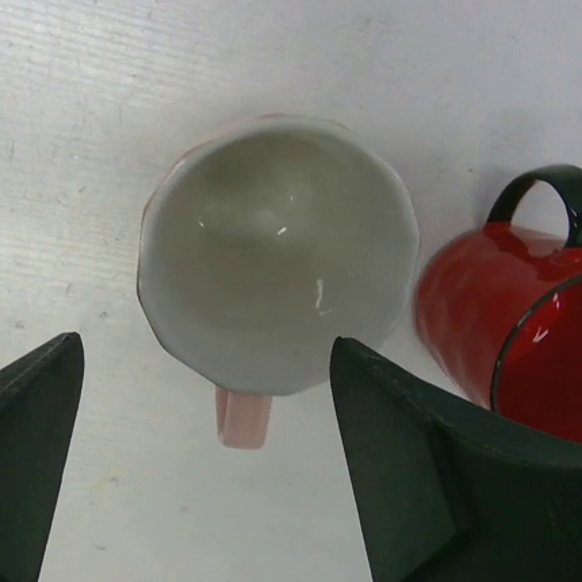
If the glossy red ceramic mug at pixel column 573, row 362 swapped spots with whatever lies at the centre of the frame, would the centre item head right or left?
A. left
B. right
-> B
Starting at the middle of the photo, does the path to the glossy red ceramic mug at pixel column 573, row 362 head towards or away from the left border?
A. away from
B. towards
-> A
